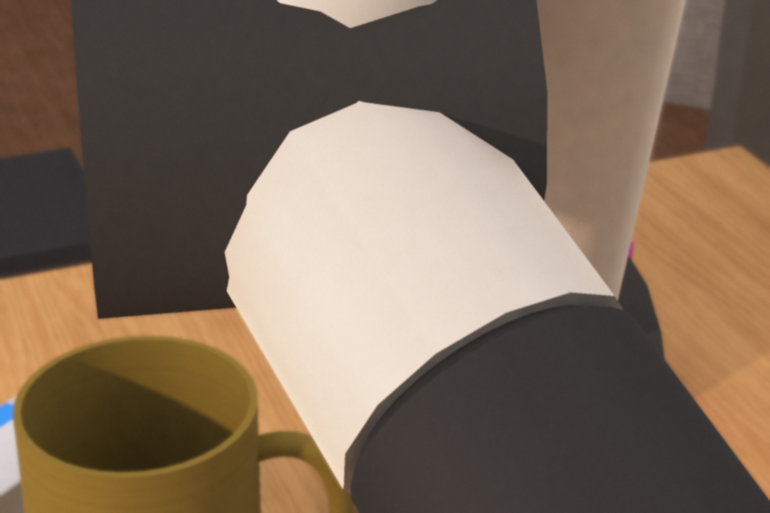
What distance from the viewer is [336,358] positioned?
9.73 inches

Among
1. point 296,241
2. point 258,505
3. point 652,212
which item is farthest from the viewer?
point 652,212

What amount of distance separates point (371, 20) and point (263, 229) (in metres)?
0.04

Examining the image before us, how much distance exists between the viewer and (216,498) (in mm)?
581

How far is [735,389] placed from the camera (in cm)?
80.9

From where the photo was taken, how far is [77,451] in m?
0.65

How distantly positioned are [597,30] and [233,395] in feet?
1.02

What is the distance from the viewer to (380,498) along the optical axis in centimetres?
24.2

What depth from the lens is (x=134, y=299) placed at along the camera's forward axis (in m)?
0.28

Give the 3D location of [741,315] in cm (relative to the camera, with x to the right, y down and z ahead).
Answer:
(19.4, 3.2, 87.0)

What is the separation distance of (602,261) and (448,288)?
0.577 feet

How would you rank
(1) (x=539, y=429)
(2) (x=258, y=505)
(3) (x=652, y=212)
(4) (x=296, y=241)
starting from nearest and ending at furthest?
(1) (x=539, y=429), (4) (x=296, y=241), (2) (x=258, y=505), (3) (x=652, y=212)

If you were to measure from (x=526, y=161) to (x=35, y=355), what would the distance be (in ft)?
1.95

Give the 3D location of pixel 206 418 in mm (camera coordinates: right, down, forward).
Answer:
(-72, 66, 648)

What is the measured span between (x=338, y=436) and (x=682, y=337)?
0.62 m

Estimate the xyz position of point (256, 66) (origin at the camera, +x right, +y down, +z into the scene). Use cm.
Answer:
(-2.1, -3.1, 25.9)

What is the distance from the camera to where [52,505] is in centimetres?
57.7

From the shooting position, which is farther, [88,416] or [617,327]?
[88,416]

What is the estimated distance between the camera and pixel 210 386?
0.64 metres

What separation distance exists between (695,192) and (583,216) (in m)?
0.62

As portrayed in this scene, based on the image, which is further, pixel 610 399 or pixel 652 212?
pixel 652 212

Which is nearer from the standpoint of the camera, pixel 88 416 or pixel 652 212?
pixel 88 416

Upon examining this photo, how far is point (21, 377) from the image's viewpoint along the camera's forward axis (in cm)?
80.6
